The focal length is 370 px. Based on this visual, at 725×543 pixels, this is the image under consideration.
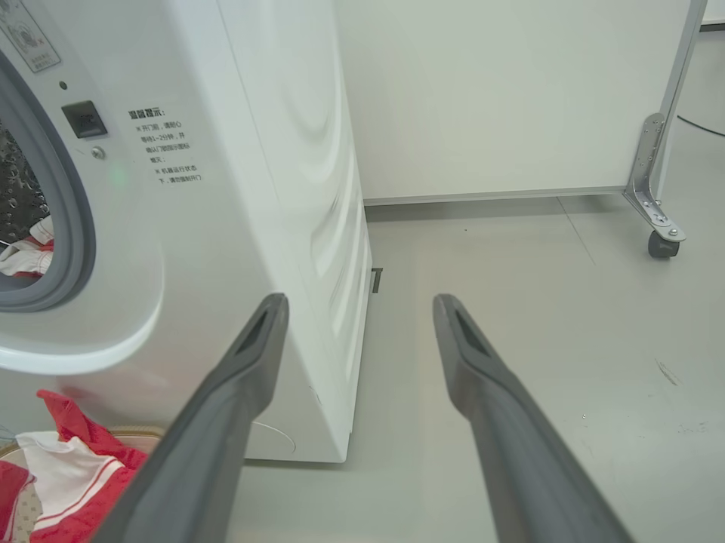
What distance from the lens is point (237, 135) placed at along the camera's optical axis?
0.728 ft

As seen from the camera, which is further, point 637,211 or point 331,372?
point 637,211

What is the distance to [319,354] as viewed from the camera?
0.373 meters

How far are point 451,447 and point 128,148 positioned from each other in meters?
0.492

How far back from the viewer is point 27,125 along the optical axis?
0.722 ft

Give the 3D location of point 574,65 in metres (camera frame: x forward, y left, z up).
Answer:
(0.667, -0.382, 0.372)

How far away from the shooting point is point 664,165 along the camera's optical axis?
0.783 m

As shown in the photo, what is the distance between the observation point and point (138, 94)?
19.0 centimetres

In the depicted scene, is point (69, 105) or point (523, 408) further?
point (69, 105)

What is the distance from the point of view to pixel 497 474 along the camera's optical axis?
64 millimetres

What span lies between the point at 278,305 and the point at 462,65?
0.740m

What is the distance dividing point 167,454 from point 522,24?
0.795 m

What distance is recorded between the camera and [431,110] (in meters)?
0.750

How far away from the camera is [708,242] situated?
0.744 meters

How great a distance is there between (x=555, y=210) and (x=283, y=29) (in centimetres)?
80.7

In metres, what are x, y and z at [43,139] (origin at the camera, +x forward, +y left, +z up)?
(0.227, 0.210, 0.087)

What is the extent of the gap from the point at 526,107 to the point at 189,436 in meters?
0.826

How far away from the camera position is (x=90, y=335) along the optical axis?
0.363 meters

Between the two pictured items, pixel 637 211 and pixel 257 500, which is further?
pixel 637 211

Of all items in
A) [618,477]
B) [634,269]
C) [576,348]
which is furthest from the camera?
[634,269]

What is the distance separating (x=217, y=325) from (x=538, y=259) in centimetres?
67.8

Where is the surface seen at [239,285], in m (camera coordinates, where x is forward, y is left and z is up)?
(0.275, 0.093, -0.011)

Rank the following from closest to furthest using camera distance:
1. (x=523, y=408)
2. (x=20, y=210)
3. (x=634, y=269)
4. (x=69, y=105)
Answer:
(x=523, y=408) < (x=69, y=105) < (x=20, y=210) < (x=634, y=269)
